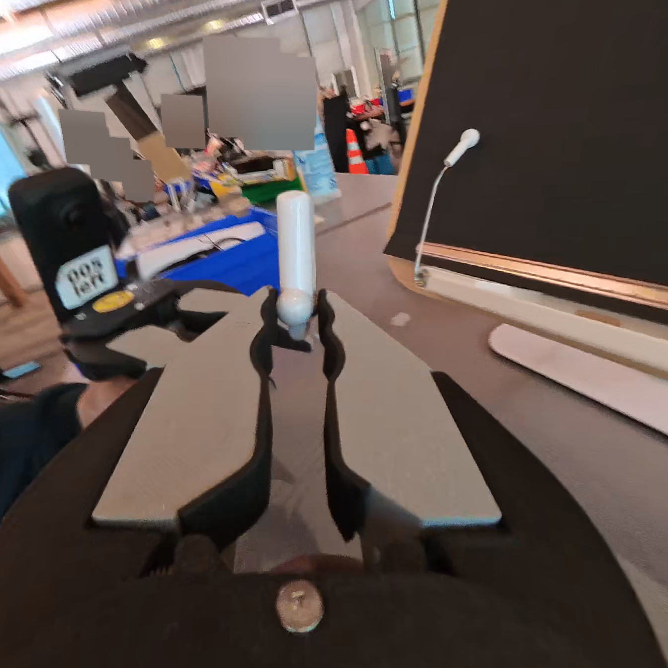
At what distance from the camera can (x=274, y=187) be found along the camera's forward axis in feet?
3.789

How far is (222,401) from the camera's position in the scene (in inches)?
3.31

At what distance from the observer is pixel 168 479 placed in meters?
0.067

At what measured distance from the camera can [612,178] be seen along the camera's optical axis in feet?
0.628

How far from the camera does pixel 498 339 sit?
33.8cm

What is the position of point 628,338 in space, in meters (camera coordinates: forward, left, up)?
(0.167, -0.112, -0.002)

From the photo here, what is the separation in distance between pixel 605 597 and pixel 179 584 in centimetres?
5.7

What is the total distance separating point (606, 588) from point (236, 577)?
5.1 cm

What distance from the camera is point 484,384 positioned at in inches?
11.94

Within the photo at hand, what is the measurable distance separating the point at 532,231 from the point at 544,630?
207 mm

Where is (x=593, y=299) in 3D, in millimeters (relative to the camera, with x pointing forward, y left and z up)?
(192, -114, 16)

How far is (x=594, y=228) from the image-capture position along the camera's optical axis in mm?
197

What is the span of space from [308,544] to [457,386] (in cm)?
17.7

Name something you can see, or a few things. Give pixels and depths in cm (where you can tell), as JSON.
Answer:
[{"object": "white cylindrical stick", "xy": [295, 235], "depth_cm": 12.8}, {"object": "blue bin", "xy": [218, 250]}]

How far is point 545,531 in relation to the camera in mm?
66
